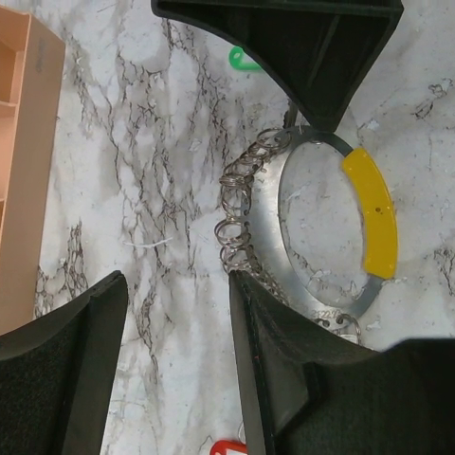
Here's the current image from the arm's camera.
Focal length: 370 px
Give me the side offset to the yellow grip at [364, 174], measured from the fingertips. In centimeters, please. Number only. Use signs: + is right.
+11.3
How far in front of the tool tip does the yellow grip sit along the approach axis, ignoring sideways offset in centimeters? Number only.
9.3
